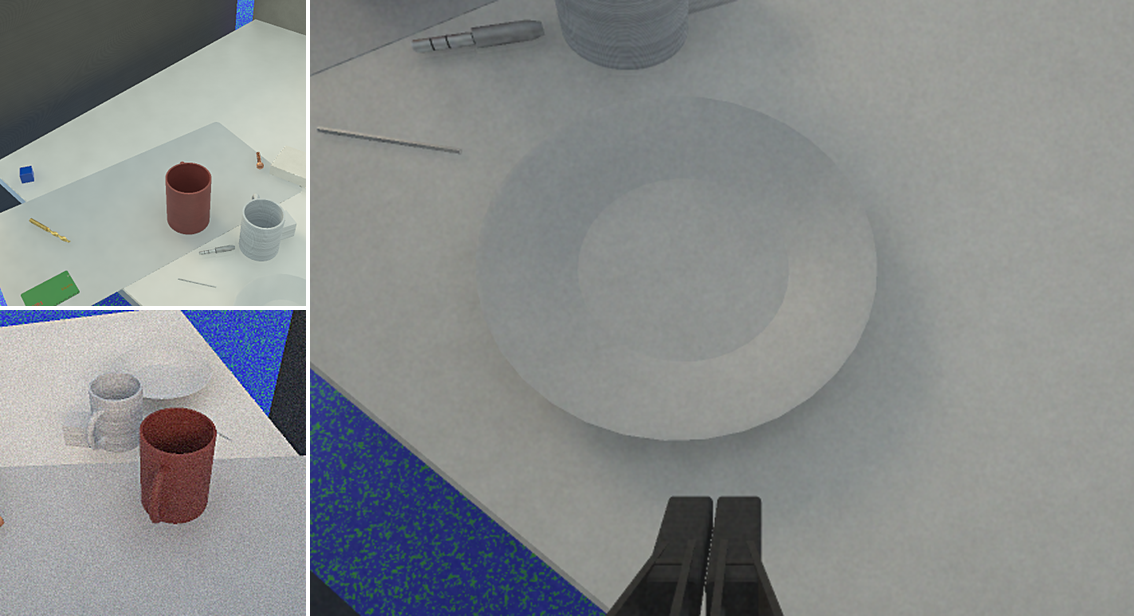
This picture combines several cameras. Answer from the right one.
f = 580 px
Measured along the approach axis, the fingertips are short of the driver bit located at (389, 139) by 162 mm.
Only counting the approach direction, the plug located at (483, 36) is forward of the fingertip plane by 200 mm.
For the fingers to line up with the driver bit located at (389, 139), the hand should shift 165 mm left.
The horizontal and vertical correction to target the plug located at (483, 36) is 134 mm left and 156 mm up.
